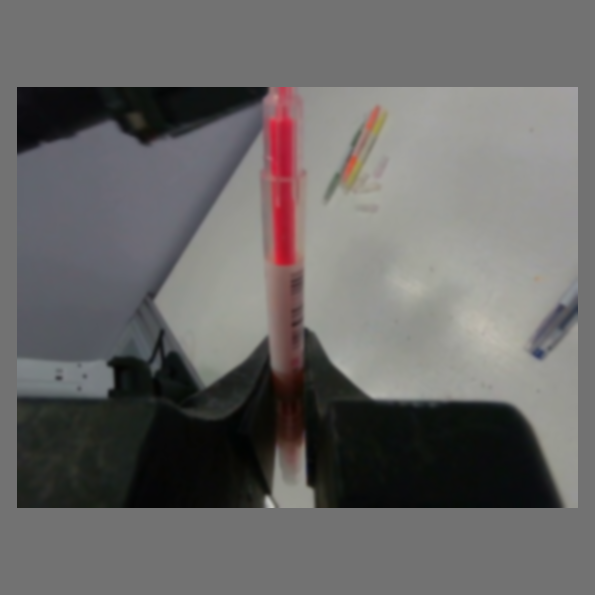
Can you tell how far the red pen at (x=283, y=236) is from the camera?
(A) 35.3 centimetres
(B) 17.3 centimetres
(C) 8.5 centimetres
(C)
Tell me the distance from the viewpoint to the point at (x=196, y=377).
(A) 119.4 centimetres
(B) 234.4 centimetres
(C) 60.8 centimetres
(C)
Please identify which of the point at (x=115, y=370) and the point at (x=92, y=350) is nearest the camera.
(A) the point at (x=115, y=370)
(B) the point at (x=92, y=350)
(A)
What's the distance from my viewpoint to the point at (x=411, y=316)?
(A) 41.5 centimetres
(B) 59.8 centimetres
(A)
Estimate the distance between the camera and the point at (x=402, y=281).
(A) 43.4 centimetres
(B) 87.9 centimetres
(A)
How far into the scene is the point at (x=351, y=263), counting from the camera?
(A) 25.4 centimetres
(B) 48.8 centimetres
(B)
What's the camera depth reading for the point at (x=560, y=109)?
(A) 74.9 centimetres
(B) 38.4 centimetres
(B)
